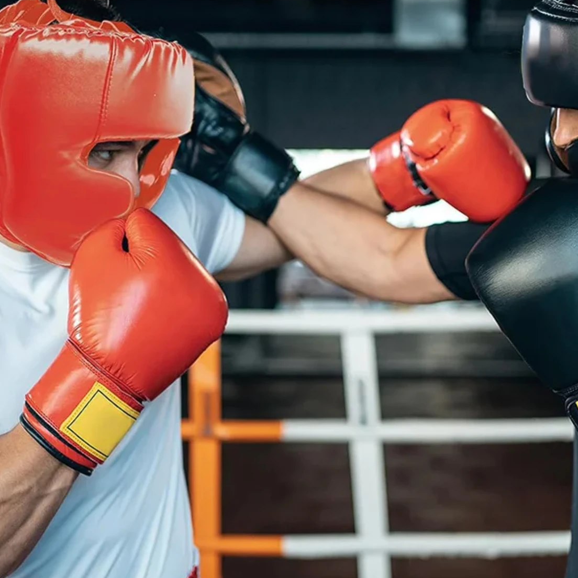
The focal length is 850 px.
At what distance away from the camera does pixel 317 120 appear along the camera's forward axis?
7.69 meters

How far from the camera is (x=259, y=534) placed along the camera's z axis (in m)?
3.71

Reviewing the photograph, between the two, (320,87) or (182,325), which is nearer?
(182,325)

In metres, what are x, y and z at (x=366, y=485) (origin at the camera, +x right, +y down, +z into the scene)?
(0.19, 0.48, 2.10)

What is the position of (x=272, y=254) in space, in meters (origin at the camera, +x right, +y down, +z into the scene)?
(-0.03, -0.06, 1.45)

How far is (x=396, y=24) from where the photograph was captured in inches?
260

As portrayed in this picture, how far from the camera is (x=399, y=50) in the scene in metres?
7.33

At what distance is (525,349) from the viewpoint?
1.01 metres

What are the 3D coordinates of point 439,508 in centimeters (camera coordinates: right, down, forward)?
(71, 103, 402)

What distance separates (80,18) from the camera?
3.45 feet

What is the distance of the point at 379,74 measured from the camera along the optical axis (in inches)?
296

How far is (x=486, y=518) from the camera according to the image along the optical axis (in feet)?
12.7

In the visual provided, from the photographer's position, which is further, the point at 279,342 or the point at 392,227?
the point at 279,342

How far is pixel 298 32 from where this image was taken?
753 cm

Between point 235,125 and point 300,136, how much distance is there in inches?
251

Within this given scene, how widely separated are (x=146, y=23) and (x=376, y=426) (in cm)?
113

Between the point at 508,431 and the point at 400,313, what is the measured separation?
44 centimetres

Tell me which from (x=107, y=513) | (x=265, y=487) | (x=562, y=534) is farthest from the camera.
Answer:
(x=265, y=487)

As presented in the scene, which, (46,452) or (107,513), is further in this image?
(107,513)

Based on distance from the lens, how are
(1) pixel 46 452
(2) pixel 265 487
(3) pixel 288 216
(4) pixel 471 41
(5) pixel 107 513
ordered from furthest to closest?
(4) pixel 471 41
(2) pixel 265 487
(3) pixel 288 216
(5) pixel 107 513
(1) pixel 46 452

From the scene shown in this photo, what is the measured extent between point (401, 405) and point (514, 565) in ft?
11.9

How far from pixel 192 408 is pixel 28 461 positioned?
1.26 m

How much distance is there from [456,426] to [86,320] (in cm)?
132
